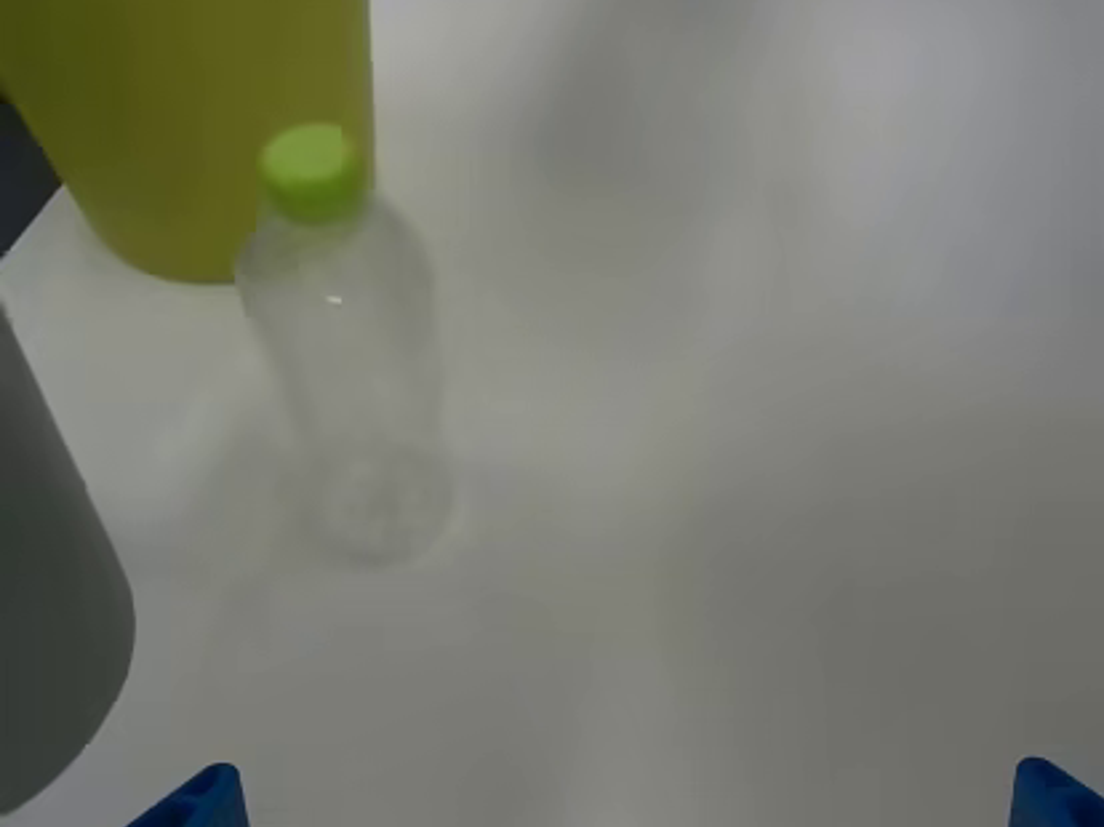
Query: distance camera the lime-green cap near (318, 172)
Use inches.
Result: 12.1in.
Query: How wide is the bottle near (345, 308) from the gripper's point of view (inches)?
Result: 2.2in.
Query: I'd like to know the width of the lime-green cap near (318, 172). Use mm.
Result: 29mm.
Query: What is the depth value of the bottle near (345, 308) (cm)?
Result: 33.3cm.
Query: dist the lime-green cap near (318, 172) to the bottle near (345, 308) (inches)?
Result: 1.7in.
